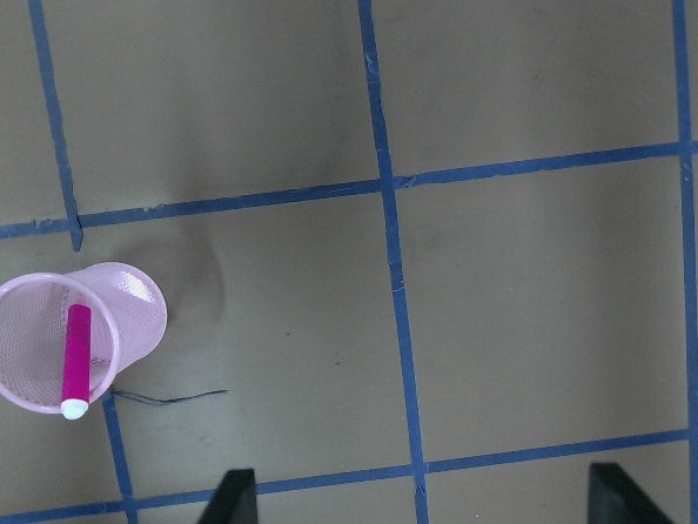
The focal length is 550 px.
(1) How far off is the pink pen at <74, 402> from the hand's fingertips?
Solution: 264 mm
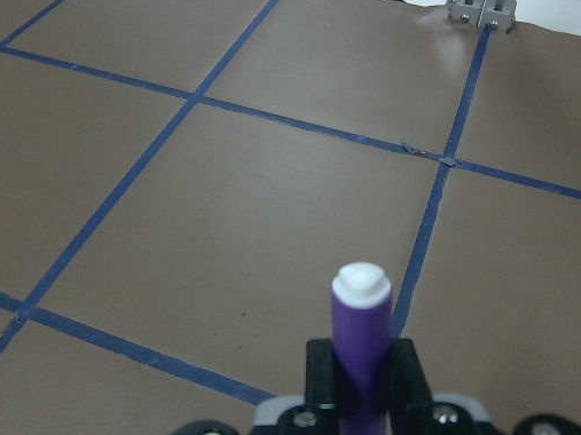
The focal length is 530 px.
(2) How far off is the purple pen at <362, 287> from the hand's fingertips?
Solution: 44 mm
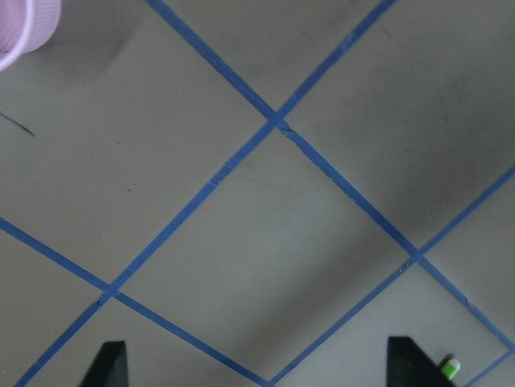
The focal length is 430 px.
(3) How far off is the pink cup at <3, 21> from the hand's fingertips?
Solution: 307 mm
